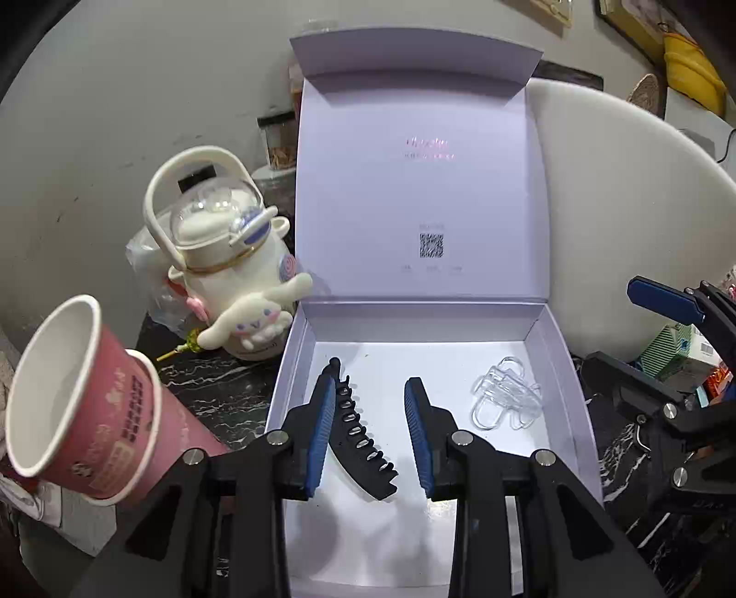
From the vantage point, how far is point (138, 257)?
20.0 centimetres

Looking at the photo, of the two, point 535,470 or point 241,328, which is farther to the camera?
point 241,328

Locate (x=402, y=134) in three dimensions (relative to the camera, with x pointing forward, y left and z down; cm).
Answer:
(20.5, -3.1, -15.0)

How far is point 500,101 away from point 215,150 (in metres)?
0.259

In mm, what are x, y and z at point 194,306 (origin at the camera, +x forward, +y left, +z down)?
(188, 132, -4)

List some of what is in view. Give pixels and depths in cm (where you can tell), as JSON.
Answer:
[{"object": "open lilac gift box", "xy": [566, 368], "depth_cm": 18.1}, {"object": "plush charm", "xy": [257, 317], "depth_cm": 19.5}, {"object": "clear plastic hair clip", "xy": [504, 398]}]

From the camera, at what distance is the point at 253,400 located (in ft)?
0.776

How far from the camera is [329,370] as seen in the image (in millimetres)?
239

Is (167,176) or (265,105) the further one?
(265,105)

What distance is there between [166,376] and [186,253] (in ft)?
0.579

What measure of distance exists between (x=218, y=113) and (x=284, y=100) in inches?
3.86

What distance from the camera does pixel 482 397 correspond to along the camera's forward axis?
22.1cm

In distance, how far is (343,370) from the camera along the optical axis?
25.1cm

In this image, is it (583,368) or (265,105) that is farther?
(265,105)

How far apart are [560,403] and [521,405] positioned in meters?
0.038

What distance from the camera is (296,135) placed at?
0.312m

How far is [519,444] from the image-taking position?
0.189 meters

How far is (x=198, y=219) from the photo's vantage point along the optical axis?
0.544 ft
